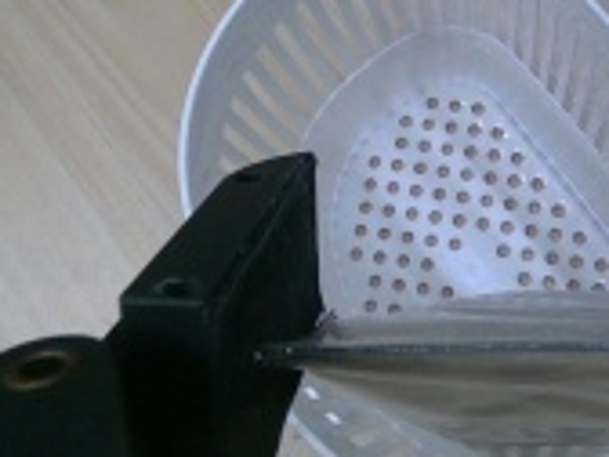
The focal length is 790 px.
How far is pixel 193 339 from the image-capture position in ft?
0.241

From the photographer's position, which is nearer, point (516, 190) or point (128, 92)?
point (516, 190)

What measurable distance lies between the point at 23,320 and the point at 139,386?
9.87 inches

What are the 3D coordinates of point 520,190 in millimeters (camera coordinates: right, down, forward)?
(76, -13, 272)

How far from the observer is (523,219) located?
27.0 cm

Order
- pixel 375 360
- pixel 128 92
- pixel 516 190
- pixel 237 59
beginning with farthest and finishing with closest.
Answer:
pixel 128 92
pixel 516 190
pixel 237 59
pixel 375 360

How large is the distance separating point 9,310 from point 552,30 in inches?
8.57

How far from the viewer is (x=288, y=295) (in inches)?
3.69

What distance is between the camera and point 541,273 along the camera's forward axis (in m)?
0.264

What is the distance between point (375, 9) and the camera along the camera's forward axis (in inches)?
9.46

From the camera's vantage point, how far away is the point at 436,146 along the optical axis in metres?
0.284

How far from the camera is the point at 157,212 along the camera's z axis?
308 millimetres

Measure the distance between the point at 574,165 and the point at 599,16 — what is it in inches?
3.61

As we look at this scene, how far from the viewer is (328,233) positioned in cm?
28.7

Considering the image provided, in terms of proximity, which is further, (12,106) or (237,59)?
(12,106)

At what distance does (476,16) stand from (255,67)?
7.8 cm

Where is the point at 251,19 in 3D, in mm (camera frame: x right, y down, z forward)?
(-13, -54, 207)

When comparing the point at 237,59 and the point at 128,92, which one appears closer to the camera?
the point at 237,59

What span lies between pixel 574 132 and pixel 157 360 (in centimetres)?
20.5

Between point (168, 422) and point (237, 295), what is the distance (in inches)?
0.49

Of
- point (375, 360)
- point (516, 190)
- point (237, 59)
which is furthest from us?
point (516, 190)

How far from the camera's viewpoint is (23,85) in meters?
0.334

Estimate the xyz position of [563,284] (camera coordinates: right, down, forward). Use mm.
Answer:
(88, 20, 262)
